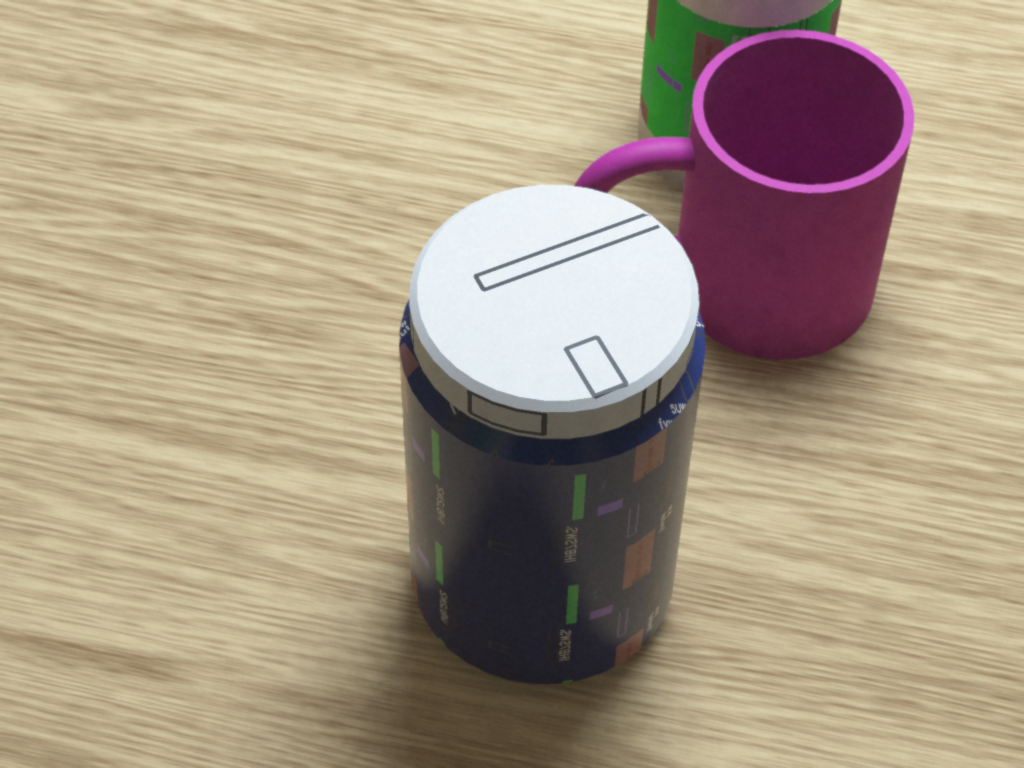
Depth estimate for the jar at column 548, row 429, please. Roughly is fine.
52 centimetres
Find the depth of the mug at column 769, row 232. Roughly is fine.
64 centimetres
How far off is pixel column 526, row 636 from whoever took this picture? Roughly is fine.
59 centimetres
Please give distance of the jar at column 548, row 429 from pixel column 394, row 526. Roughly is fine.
14 centimetres
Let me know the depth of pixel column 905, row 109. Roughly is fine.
64 centimetres
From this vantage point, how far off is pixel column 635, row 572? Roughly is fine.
58 centimetres
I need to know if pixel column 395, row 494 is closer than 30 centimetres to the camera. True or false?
false
